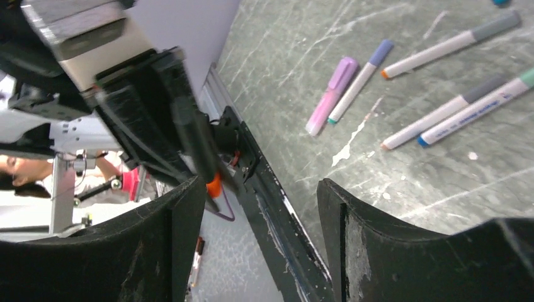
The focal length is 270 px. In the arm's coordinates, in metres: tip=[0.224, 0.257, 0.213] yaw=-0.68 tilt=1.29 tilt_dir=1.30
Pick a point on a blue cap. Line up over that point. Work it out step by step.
Blue cap: pixel (421, 141)
Spot straight below the gripper: (436, 194)
Offset right in the picture ≈ -0.004 m
Offset up in the picture ≈ 0.052 m
Picture right, in the arm's axes = (cos(yaw), sin(yaw)) = (cos(-0.68), sin(-0.68)) = (0.778, -0.629)
Picture up, in the arm's axes = (-sin(yaw), cos(yaw)) = (0.629, 0.778)
Move = offset right · picture right + offset up · picture up = -0.004 · (0.778, -0.629) + 0.052 · (0.629, 0.778) = (0.030, 0.043) m
Target = tip + move = (0.224, 0.257) + (0.030, 0.043) = (0.254, 0.300) m
Distance to move = √(0.030² + 0.043²) = 0.052 m
Lined up to begin with (within 0.02 m)? 0.052 ≥ 0.02, so no
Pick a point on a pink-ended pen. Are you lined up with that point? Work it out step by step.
Pink-ended pen: pixel (347, 66)
Spot straight below the gripper: (436, 194)
Offset right in the picture ≈ -0.081 m
Offset up in the picture ≈ 0.166 m
Picture right, in the arm's axes = (cos(yaw), sin(yaw)) = (cos(-0.68), sin(-0.68)) = (0.778, -0.629)
Picture up, in the arm's axes = (-sin(yaw), cos(yaw)) = (0.629, 0.778)
Move = offset right · picture right + offset up · picture up = -0.081 · (0.778, -0.629) + 0.166 · (0.629, 0.778) = (0.041, 0.180) m
Target = tip + move = (0.224, 0.257) + (0.041, 0.180) = (0.265, 0.437) m
Distance to move = √(0.041² + 0.180²) = 0.185 m
Lined up (within 0.02 m)? 0.185 ≥ 0.02, so no
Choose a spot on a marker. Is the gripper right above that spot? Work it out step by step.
Marker: pixel (509, 20)
Spot straight below the gripper: (436, 194)
Offset right in the picture ≈ 0.078 m
Offset up in the picture ≈ 0.142 m
Picture right, in the arm's axes = (cos(yaw), sin(yaw)) = (cos(-0.68), sin(-0.68)) = (0.778, -0.629)
Picture up, in the arm's axes = (-sin(yaw), cos(yaw)) = (0.629, 0.778)
Move = offset right · picture right + offset up · picture up = 0.078 · (0.778, -0.629) + 0.142 · (0.629, 0.778) = (0.150, 0.061) m
Target = tip + move = (0.224, 0.257) + (0.150, 0.061) = (0.374, 0.318) m
Distance to move = √(0.150² + 0.061²) = 0.162 m
Lined up (within 0.02 m)? 0.162 ≥ 0.02, so no
